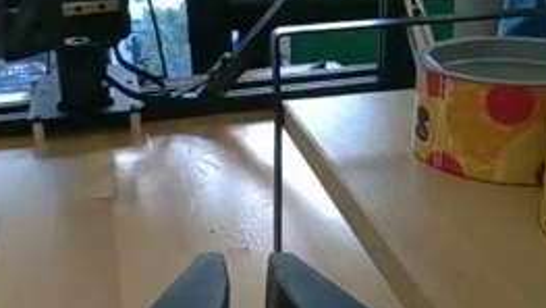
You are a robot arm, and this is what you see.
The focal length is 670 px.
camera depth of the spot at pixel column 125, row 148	66.6 cm
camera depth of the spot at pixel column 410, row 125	28.5 cm
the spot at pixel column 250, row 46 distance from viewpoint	77.5 cm
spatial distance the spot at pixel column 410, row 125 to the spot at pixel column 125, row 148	43.2 cm
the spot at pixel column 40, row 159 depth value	64.7 cm
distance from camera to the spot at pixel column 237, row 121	73.3 cm
